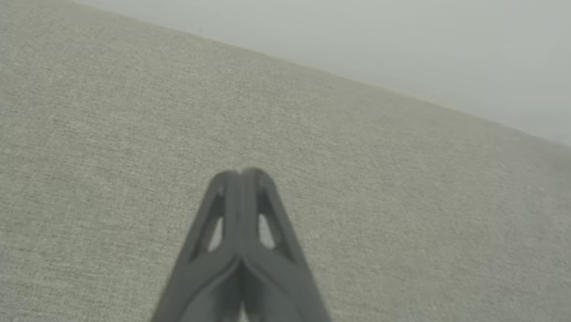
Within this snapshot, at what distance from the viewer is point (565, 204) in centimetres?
41.4

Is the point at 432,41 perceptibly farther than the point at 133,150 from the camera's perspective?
Yes

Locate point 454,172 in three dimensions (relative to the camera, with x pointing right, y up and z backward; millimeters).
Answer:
(133, -9, -392)

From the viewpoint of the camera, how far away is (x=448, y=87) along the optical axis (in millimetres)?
704

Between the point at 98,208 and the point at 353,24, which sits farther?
the point at 353,24

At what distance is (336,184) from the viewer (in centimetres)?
32.3

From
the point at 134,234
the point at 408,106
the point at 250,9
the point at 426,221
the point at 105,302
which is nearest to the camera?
the point at 105,302

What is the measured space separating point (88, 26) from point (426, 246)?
319 mm

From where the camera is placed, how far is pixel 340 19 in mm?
633

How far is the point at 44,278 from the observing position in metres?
0.204

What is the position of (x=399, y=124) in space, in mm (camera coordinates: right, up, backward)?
(100, 32, -434)

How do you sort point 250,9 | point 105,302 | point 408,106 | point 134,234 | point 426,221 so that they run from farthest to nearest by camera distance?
point 250,9 > point 408,106 > point 426,221 > point 134,234 > point 105,302

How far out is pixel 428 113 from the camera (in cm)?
48.2

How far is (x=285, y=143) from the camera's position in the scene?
0.342 m

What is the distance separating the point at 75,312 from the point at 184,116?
16.1 centimetres

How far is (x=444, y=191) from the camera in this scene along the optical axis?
363mm

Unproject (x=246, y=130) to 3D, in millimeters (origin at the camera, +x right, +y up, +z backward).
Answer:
(-27, 21, -338)

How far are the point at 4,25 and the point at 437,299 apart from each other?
0.353m

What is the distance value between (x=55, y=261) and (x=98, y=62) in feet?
0.615

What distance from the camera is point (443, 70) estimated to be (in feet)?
2.253

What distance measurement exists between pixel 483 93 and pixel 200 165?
0.549 metres

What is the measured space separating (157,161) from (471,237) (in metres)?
0.209

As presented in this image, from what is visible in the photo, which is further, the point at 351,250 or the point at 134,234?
the point at 351,250
